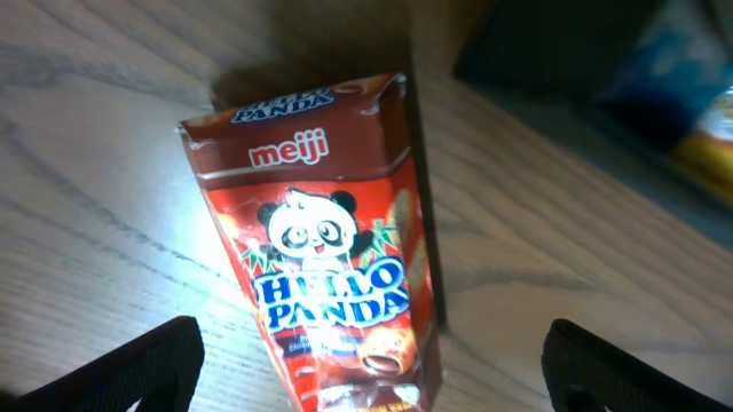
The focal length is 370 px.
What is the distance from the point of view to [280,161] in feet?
0.37

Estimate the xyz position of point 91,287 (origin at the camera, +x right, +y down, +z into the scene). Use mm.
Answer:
(-130, 38, 172)

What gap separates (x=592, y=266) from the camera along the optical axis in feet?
0.64

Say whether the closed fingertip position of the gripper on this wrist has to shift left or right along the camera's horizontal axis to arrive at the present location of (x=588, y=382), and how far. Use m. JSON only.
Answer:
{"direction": "right", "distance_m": 0.046}

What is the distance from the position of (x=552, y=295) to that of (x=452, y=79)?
0.13 m

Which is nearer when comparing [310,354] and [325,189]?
[325,189]

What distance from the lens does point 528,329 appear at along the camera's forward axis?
0.21 meters

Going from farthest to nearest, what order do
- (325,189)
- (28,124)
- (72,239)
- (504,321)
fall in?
(504,321) → (72,239) → (28,124) → (325,189)

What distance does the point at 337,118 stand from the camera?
0.359 ft

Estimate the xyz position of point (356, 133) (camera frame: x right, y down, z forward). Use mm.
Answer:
(-4, -22, 111)

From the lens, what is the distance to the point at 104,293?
17.4 centimetres

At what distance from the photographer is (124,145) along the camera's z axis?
5.77 inches

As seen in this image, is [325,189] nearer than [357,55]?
Yes

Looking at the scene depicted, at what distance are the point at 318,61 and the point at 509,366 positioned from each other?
19.7cm

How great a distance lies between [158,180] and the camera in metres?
0.15

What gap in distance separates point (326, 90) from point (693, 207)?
191 millimetres

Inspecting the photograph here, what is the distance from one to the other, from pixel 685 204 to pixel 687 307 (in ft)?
0.24

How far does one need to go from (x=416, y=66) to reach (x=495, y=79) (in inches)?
1.29

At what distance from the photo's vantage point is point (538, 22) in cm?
13.0

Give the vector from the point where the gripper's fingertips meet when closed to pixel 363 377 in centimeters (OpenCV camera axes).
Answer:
(-0.1, 3.4, 5.2)

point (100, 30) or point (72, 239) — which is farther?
point (72, 239)

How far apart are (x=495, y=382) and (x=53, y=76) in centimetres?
26.1

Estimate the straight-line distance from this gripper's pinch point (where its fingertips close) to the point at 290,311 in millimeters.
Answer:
50

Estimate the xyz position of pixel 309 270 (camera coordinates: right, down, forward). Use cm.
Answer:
(-2.1, 2.2, 13.0)

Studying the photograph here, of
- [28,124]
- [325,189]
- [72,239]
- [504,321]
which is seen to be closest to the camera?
[325,189]

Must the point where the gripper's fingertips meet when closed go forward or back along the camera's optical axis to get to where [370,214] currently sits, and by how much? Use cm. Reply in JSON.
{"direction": "forward", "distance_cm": 2.6}

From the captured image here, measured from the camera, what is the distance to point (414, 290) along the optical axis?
140mm
